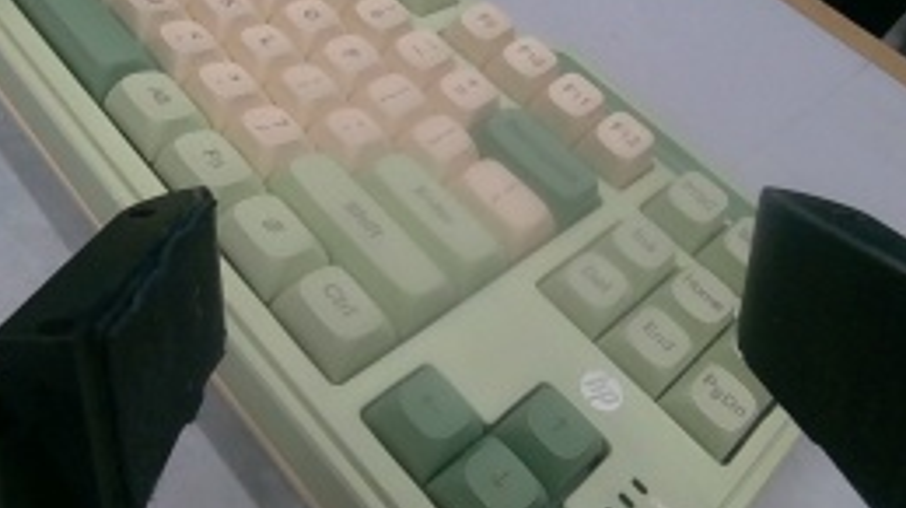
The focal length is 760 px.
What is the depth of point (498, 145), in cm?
20.5
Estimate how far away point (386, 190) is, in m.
0.185
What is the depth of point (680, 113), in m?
0.311
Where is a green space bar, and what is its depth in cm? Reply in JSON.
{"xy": [99, 50], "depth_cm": 19.0}
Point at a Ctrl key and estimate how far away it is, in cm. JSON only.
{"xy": [327, 310], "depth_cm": 15.7}
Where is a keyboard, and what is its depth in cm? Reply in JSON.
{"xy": [519, 422], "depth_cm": 15.5}
